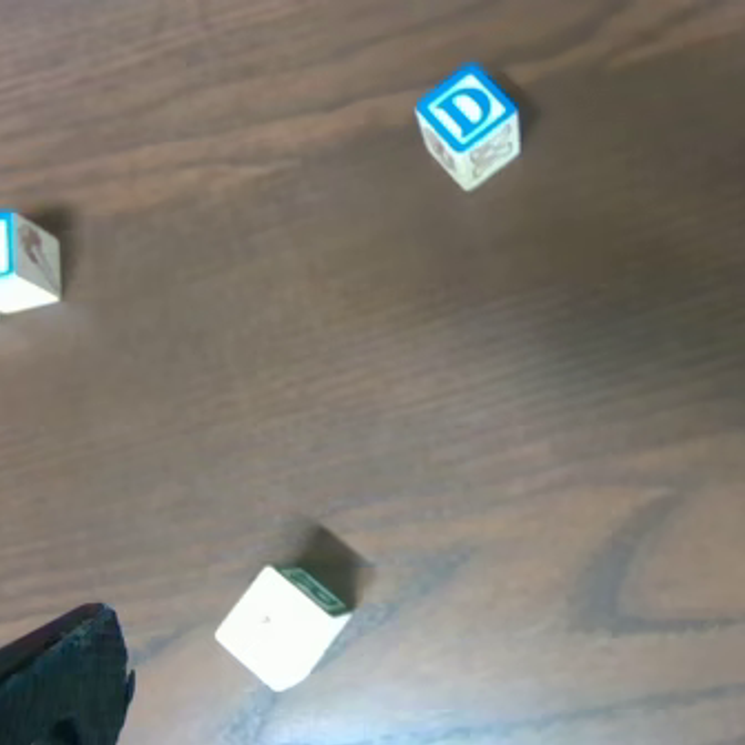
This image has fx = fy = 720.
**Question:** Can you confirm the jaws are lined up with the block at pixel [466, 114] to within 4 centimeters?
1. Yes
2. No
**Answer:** 2. No

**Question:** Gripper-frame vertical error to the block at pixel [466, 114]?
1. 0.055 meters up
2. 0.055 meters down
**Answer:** 1. 0.055 meters up

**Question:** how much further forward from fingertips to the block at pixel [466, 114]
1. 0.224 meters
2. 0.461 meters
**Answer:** 1. 0.224 meters

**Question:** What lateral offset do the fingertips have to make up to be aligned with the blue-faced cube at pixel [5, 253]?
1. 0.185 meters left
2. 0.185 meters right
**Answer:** 1. 0.185 meters left

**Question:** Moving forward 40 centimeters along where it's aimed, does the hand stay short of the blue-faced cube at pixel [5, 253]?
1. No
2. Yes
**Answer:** 1. No

